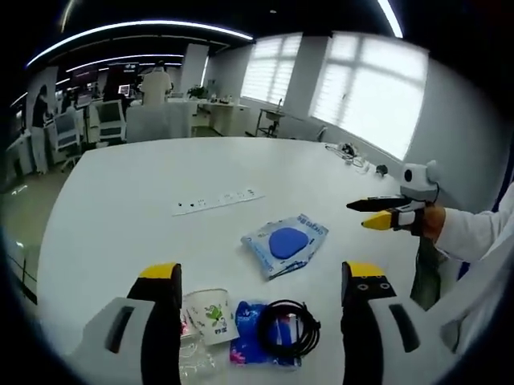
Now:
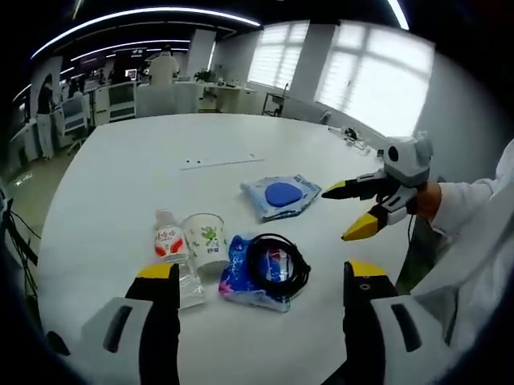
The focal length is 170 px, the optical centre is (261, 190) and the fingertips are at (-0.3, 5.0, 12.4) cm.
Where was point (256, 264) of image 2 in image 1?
[266, 332]
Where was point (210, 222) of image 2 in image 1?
[214, 299]
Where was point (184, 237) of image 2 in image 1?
[187, 314]
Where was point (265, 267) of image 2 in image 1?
[275, 333]
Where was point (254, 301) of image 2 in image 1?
[266, 368]
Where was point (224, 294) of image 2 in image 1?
[236, 365]
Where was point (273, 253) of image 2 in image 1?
[282, 318]
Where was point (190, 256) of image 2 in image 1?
[196, 335]
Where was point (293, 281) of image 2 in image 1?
[303, 341]
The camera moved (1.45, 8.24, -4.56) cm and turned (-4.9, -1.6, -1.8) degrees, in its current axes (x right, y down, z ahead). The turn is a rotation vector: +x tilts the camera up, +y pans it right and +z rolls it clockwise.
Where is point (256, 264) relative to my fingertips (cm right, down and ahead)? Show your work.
In image 1: (266, 332)
Lens distortion: too large to triangulate
Estimated depth ≈ 25.3 cm
Right of the camera ≈ -0.8 cm
Down from the camera ≈ 11.7 cm
From the fingertips = (right, down, depth) - fingertips = (-0.8, 11.7, 25.3) - (-0.3, 5.0, 12.4) = (-0.5, 6.7, 12.9) cm
Would the fingertips close on that exact spot? no
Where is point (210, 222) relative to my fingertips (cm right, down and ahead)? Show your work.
In image 1: (214, 299)
Lens distortion: too large to triangulate
Estimated depth ≈ 25.1 cm
Right of the camera ≈ -7.8 cm
Down from the camera ≈ 4.9 cm
From the fingertips = (right, down, depth) - fingertips = (-7.8, 4.9, 25.1) - (-0.3, 5.0, 12.4) = (-7.5, -0.1, 12.7) cm
Would the fingertips close on that exact spot? no
